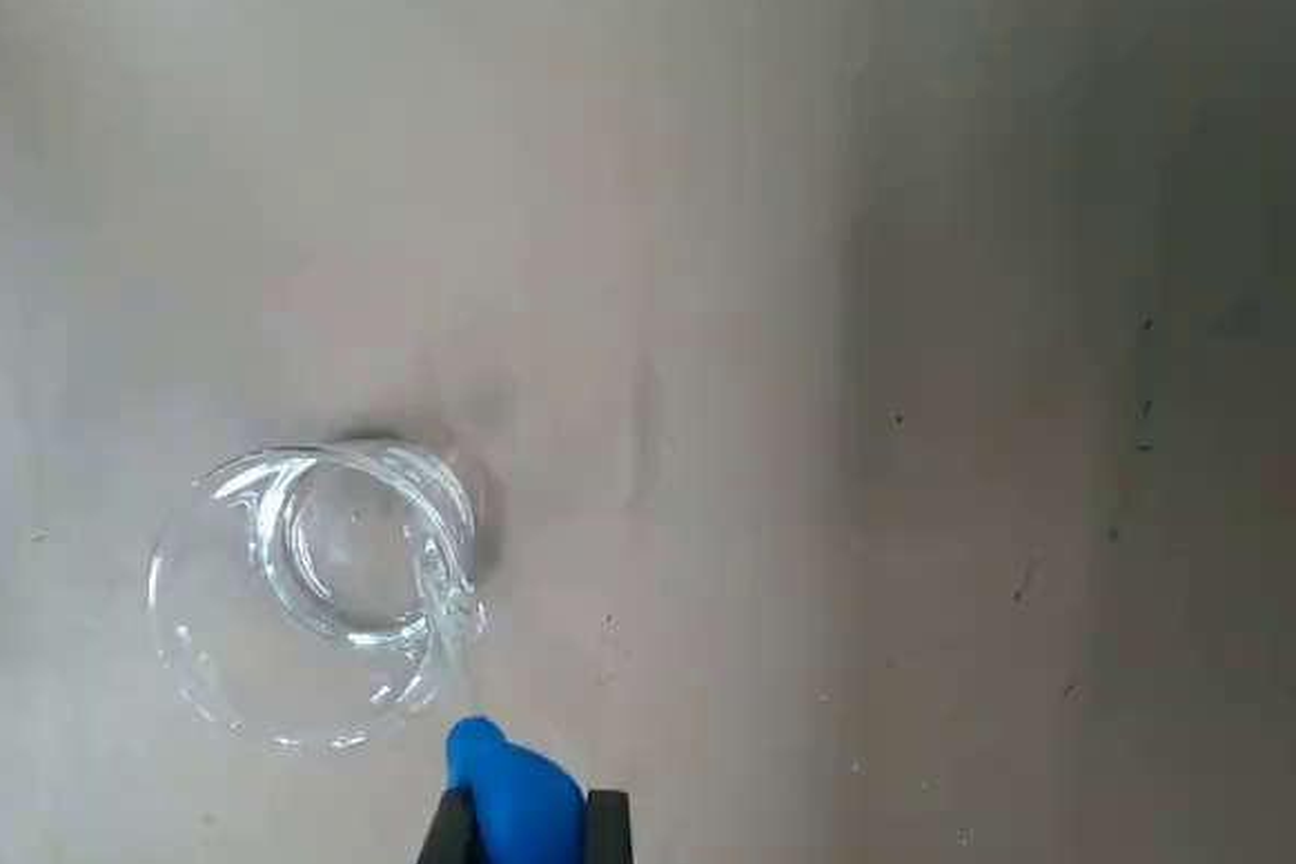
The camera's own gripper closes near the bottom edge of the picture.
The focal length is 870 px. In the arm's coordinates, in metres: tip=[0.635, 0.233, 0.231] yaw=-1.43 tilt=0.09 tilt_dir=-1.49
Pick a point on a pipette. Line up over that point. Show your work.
Pipette: pixel (513, 847)
Spot straight below the gripper: (539, 831)
Error right in the picture ≈ -0.004 m
Error up in the picture ≈ 0.007 m
Picture right, in the arm's axes = (cos(yaw), sin(yaw)) = (cos(-1.43), sin(-1.43)) = (0.140, -0.990)
Picture up, in the arm's axes = (-sin(yaw), cos(yaw)) = (0.990, 0.140)
Move = error right × picture right + error up × picture up = -0.004 × (0.140, -0.990) + 0.007 × (0.990, 0.140) = (0.006, 0.005) m
New position = tip + move = (0.635, 0.233) + (0.006, 0.005) = (0.641, 0.238) m
Distance to move = √(0.006² + 0.005²) = 0.008 m
Lined up already (within 0.02 m)? 0.008 < 0.02, so yes
